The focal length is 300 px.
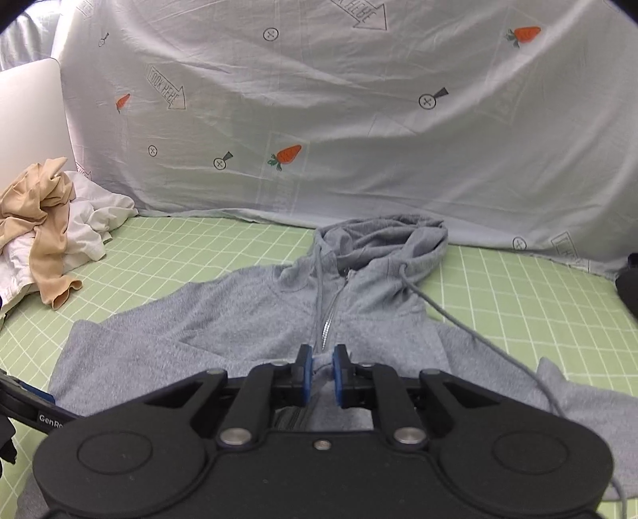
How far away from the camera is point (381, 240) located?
1.521 ft

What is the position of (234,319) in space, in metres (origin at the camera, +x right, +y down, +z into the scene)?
(-0.101, 0.047, 0.316)

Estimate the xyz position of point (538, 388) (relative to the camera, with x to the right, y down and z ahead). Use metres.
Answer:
(0.192, 0.101, 0.204)

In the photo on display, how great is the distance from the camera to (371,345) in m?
0.266

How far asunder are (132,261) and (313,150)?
386 mm

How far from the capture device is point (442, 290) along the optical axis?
0.376 meters

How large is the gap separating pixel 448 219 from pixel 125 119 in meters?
0.771

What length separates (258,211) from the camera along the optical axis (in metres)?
0.563

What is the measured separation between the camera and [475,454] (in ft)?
0.151

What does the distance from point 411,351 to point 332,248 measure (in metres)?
0.198

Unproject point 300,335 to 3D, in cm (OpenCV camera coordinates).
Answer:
(-2.4, 5.8, 28.7)

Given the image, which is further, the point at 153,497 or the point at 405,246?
the point at 405,246

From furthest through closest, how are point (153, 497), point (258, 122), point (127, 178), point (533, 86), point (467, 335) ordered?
point (127, 178) > point (258, 122) > point (533, 86) > point (467, 335) > point (153, 497)

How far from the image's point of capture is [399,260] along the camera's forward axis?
0.349m

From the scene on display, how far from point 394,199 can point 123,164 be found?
69.0 centimetres

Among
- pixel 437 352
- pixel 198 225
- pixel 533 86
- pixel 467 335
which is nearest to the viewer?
pixel 437 352

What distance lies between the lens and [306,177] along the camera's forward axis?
0.534m

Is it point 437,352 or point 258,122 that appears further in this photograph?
point 258,122

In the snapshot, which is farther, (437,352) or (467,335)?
(467,335)

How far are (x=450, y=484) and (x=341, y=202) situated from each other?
53.3 cm

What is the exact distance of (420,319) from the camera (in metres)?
0.298

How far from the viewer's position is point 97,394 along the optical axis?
22.0 cm

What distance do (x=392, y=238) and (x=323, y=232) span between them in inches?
4.40
